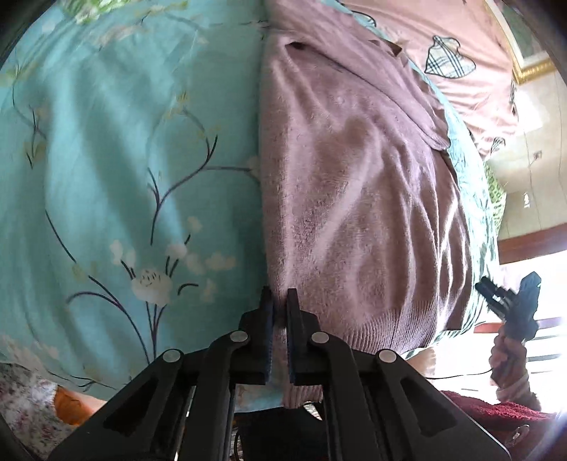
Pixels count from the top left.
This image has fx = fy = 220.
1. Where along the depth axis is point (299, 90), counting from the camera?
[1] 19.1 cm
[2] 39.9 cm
[1] 19.1 cm
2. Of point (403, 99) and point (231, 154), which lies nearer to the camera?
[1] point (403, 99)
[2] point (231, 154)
[2] point (231, 154)
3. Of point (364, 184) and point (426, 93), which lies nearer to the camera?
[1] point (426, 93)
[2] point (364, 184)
[2] point (364, 184)
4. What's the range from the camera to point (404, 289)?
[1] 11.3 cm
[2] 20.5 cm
[2] 20.5 cm
